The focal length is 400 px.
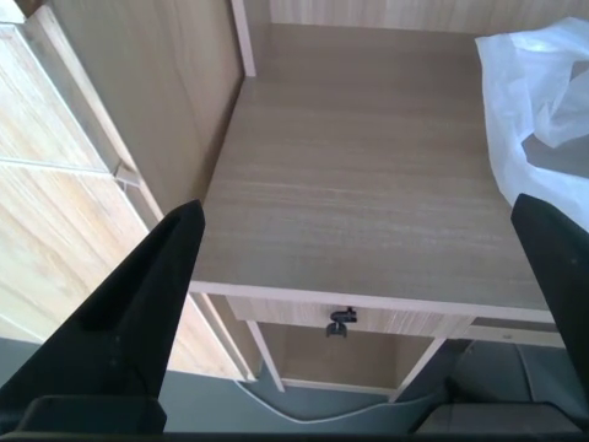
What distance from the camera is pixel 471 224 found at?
1.422ft

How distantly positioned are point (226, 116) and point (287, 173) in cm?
14.1

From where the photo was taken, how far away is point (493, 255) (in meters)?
0.410

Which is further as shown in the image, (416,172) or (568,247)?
(416,172)

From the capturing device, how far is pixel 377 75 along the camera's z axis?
585mm

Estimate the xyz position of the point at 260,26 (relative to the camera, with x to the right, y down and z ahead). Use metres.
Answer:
(-0.048, -0.278, 0.590)

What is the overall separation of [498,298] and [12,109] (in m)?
0.436

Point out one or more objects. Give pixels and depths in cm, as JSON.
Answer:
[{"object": "bag", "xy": [576, 135], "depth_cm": 47.6}]

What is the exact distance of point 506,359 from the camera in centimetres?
102.0

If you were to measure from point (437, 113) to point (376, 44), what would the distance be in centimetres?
17.2

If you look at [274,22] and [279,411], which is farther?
[279,411]

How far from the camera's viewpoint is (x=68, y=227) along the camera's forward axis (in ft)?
1.463

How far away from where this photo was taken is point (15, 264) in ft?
1.858

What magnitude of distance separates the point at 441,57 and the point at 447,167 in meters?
0.229

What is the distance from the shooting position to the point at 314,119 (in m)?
0.534

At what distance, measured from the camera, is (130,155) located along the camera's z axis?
353 millimetres

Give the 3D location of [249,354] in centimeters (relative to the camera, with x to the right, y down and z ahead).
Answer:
(-9.8, 29.3, 89.3)
